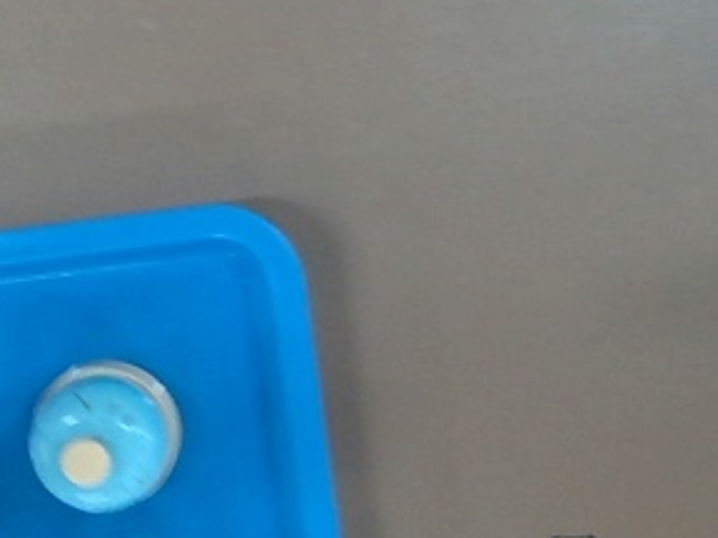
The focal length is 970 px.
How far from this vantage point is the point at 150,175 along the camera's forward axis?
0.426 meters

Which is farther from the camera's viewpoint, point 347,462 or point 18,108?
point 347,462

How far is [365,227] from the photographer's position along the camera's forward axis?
1.415 feet

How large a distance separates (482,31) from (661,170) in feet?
0.331

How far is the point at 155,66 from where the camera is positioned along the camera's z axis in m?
0.419

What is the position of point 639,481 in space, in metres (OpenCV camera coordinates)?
(0.128, 0.097, 0.452)

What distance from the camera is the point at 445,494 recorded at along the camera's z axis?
1.484 feet

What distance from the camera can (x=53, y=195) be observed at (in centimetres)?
42.7

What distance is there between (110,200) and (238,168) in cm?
5.9

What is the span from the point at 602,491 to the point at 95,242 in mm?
254

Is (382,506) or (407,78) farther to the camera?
(382,506)

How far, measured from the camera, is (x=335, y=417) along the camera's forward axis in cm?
44.6

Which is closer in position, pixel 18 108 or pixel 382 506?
pixel 18 108

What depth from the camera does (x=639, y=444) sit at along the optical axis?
0.449 meters

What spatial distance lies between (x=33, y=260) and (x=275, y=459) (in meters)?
0.140

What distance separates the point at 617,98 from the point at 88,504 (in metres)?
0.288

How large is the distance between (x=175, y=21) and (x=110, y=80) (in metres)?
0.039

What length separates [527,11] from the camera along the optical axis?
41.7cm

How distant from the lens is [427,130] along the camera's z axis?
1.393 feet

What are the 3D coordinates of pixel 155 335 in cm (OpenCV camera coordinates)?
(-9.2, 2.9, 43.5)

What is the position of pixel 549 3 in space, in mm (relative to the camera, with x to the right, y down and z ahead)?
(83, -116, 416)
